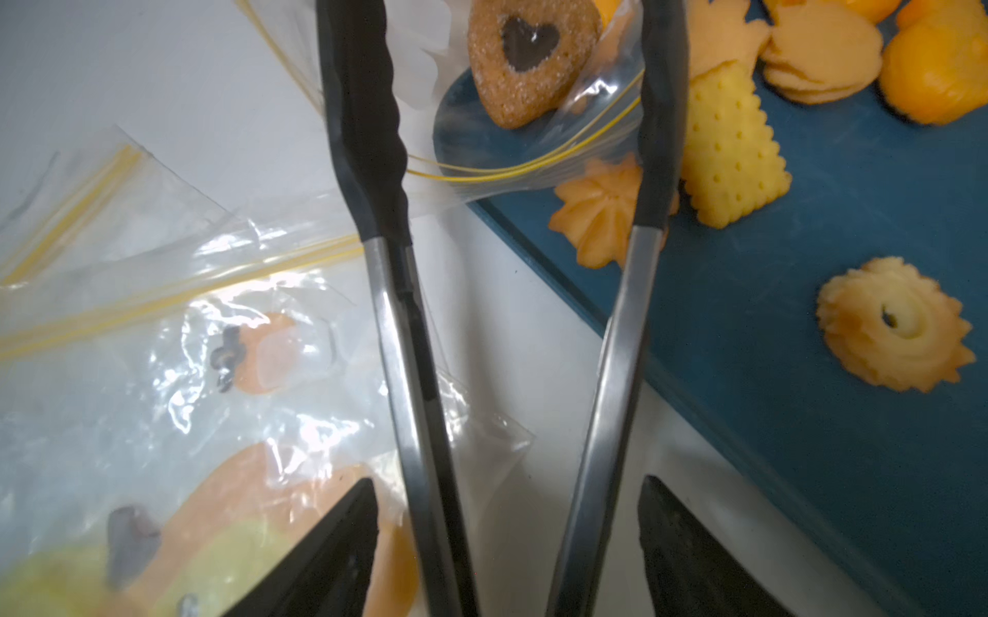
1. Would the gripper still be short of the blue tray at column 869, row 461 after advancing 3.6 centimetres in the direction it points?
No
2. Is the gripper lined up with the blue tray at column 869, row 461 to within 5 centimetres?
No
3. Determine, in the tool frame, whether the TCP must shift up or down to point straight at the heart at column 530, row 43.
Up
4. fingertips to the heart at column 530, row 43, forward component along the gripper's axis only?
Approximately 3.5 inches
